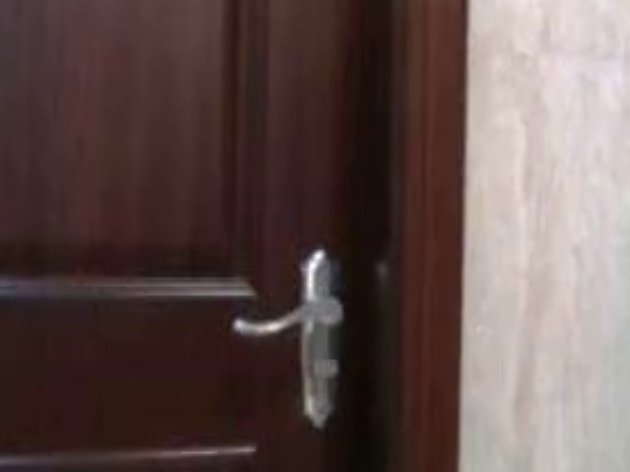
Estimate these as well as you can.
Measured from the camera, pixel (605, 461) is 823 millimeters away.
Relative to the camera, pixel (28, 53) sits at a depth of 775 millimeters.
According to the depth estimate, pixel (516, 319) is 800 millimeters from the camera.
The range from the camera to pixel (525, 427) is 801 millimeters.
